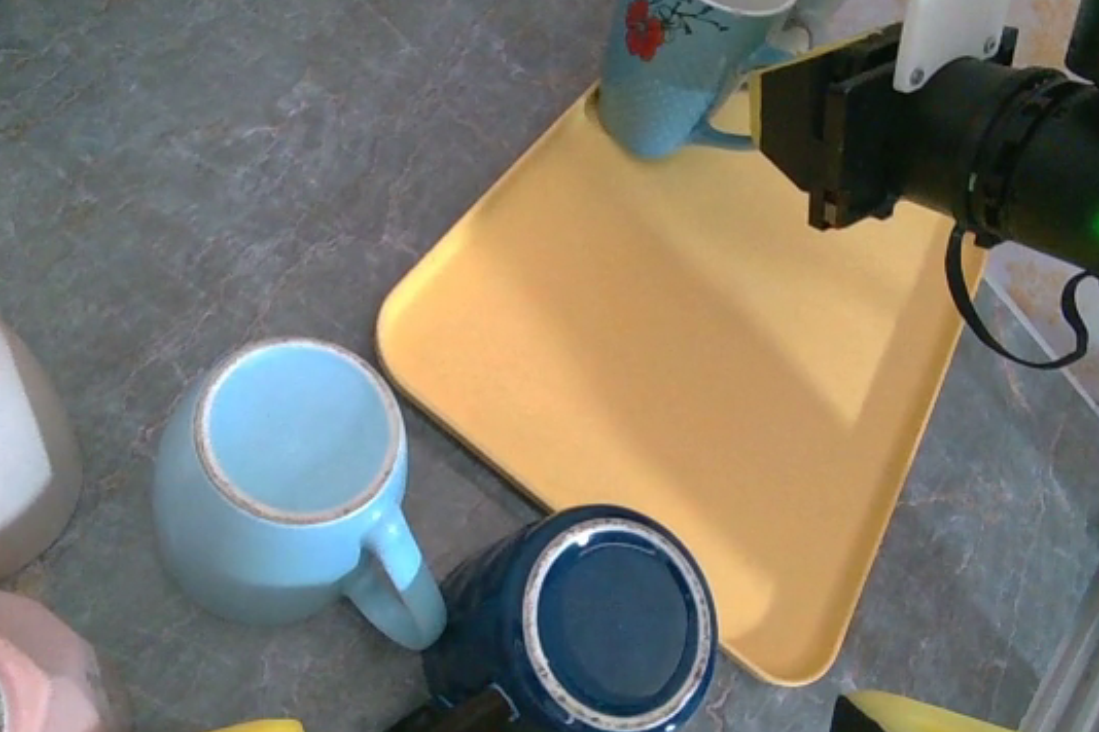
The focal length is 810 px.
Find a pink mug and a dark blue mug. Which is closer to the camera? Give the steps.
Pink mug: pixel (15, 706), depth: about 17.4 cm
Dark blue mug: pixel (577, 648), depth: about 26.0 cm
Depths: 17.4 < 26.0
Answer: pink mug
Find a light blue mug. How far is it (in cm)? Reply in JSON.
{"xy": [280, 469], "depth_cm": 22.3}
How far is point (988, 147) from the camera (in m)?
0.287
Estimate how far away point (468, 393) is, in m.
0.367
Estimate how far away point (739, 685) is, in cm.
37.6
